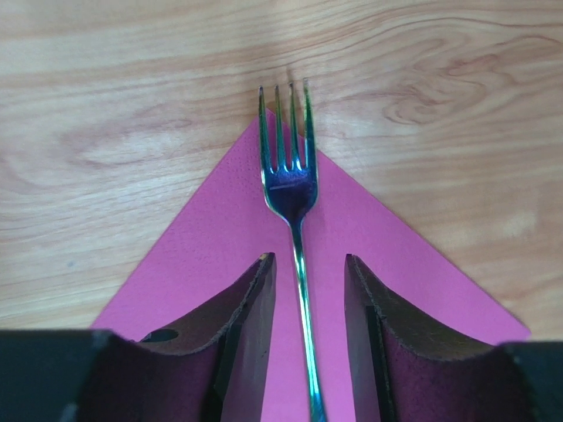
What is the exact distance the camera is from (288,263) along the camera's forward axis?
0.598 feet

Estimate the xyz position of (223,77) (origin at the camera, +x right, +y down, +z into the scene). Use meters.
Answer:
(-0.022, -0.052, 0.150)

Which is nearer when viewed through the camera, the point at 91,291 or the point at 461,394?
the point at 461,394

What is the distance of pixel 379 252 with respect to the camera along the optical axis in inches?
7.21

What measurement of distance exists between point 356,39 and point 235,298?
11.1 centimetres

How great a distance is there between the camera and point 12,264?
17.2 cm

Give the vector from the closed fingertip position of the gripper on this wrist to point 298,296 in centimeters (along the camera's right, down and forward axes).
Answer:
(-0.3, 2.2, 4.1)

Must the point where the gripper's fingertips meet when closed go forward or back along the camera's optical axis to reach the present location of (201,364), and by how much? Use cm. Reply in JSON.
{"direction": "back", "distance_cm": 10.1}

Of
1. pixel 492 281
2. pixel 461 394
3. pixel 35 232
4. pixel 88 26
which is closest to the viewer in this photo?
pixel 461 394

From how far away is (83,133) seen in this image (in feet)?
0.507

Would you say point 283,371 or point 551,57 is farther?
point 283,371

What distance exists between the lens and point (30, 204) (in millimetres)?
163

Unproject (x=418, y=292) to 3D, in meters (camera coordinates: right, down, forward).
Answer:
(0.072, 0.043, 0.194)

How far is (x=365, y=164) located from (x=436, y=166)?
3.4cm

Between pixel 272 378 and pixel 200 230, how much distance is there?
96 mm

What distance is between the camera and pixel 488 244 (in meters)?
0.187

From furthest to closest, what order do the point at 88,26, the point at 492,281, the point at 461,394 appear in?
the point at 492,281 > the point at 88,26 > the point at 461,394

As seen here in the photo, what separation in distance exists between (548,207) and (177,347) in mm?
195

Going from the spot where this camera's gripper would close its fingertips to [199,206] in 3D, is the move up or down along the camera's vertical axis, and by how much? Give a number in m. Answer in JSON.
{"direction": "up", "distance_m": 0.022}

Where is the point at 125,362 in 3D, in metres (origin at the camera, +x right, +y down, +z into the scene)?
(-0.014, 0.014, 0.036)

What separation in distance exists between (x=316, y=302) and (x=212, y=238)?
0.201 ft

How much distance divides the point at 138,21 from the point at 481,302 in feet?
0.684

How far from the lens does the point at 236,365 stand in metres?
0.068

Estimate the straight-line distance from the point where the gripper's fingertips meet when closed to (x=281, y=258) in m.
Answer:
0.034

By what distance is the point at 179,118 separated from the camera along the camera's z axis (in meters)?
0.155

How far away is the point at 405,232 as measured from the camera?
0.180 meters

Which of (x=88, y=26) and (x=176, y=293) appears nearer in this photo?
(x=88, y=26)
